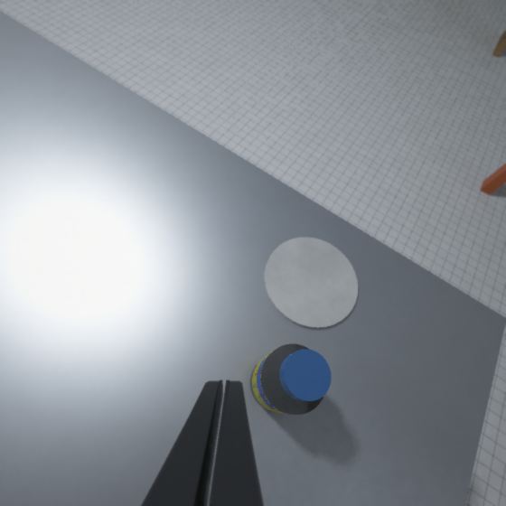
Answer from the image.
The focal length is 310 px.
What's nearer the fingertips, the coaster at (311, 282) or the bottle at (290, 379)? -> The bottle sits closer.
In this image, how far are the gripper's fingertips from the spot at pixel (247, 246), in inches? Round it. -> 9 in away.
the move, not forward, that aims the claw at the spot at pixel (131, 487), in inches? Round it. -> It needs 3 in left and 6 in down.
Measure the sideways offset of the spot at pixel (156, 139) from the jaws. Give it in inches. Round it. -> Estimate: 4 in left.
How far past the fingertips, in the pointing direction, is the spot at pixel (156, 139), in inches? Round it. -> The spot at pixel (156, 139) is 12 in ahead.
Quick check: fingertips to the spot at pixel (131, 487), along the approach axis, how far, in inches? Round it. -> It's 3 in.
